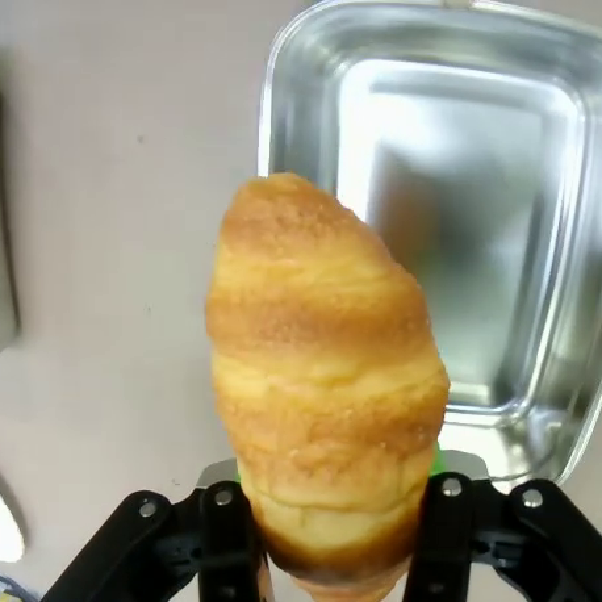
**Question:** Moving the container seen at x=594, y=196 toward the bread: is that a move to the left or to the right in this view?
[A] right
[B] left
**Answer:** [B]

**Question:** Up or down in the image: which way must the bread move to reach the container seen at x=594, y=196?
[A] up
[B] down
**Answer:** [A]

**Question:** Is the width of the bread too great for fingers that open to 70 mm?
[A] Yes
[B] No
**Answer:** [B]

**Question:** To reach the bread, which is stationary, would the container seen at x=594, y=196 move closer to the camera or farther from the camera?
[A] farther
[B] closer
**Answer:** [B]

